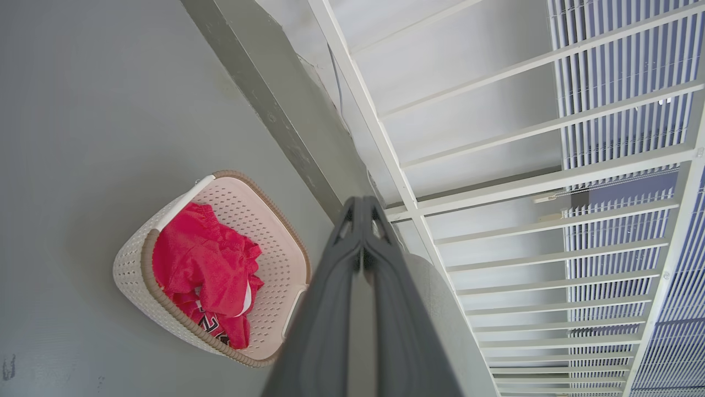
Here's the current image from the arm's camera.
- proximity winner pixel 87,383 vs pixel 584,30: pixel 87,383
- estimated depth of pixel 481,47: 86.1 cm
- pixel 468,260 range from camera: 124.6 cm
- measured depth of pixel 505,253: 118.0 cm
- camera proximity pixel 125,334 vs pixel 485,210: pixel 125,334
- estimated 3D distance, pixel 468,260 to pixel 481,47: 89.7 cm
